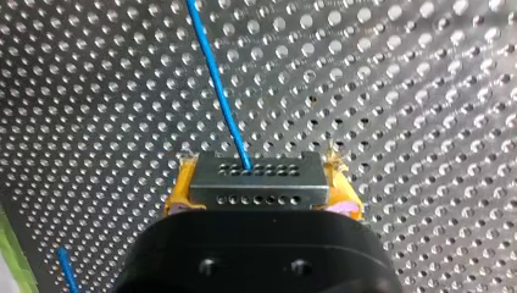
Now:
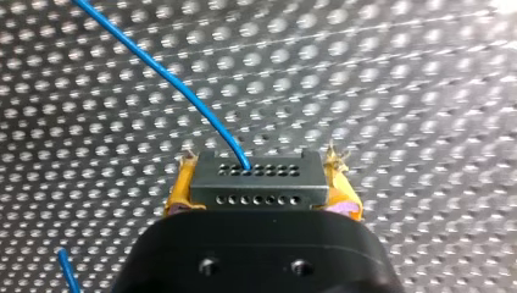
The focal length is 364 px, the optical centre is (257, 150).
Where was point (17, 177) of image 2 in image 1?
[156, 163]
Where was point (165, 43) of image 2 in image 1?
[332, 47]
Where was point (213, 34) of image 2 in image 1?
[389, 40]
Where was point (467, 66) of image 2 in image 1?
out of view
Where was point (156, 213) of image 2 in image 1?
hidden
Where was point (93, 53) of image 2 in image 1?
[253, 53]
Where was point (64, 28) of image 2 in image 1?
[225, 27]
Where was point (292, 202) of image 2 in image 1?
moved
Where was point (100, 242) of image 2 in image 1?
hidden
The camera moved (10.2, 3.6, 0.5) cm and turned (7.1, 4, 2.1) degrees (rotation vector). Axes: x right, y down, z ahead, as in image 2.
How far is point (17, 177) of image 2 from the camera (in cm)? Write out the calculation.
Same point in image 1: (156, 163)
Lens distortion: small
Without the rotation = (156, 163) rotated by (-7.1, -4, -2.1) degrees = (128, 214)
Parallax in x = 128 - 17 = 111 px
Pixels from centre = 128 - 257 = -129 px
Depth = (focal length · move right - pixels from centre · move ahead) / parallax = (364 · 10.2 - (-129) · 0.5) / 111 = (3712.8 - (-64.5)) / 111 = 3777.3 / 111 = 34.0 cm
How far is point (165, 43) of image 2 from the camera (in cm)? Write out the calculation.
Same point in image 1: (332, 47)
Lens distortion: small
Without the rotation = (332, 47) rotated by (-7.1, -4, -2.1) degrees = (301, 93)
Parallax in x = 301 - 165 = 136 px
Pixels from centre = 301 - 257 = 44 px
Depth = (focal length · move right - pixels from centre · move ahead) / parallax = (364 · 10.2 - 44 · 0.5) / 136 = (3712.8 - 22) / 136 = 3690.8 / 136 = 27.1 cm
